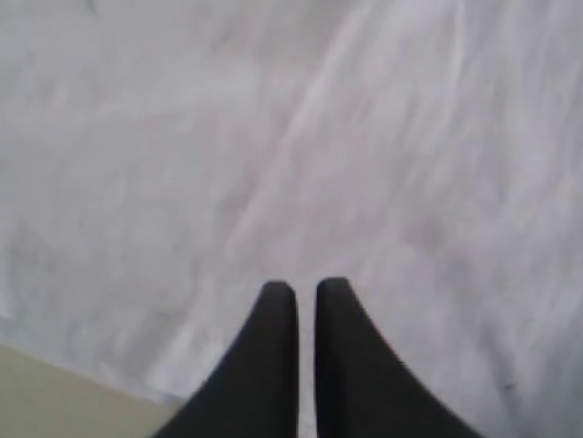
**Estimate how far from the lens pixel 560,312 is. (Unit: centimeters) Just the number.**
18.4

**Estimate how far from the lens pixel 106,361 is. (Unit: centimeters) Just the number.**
20.1

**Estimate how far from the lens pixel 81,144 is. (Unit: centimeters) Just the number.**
18.8

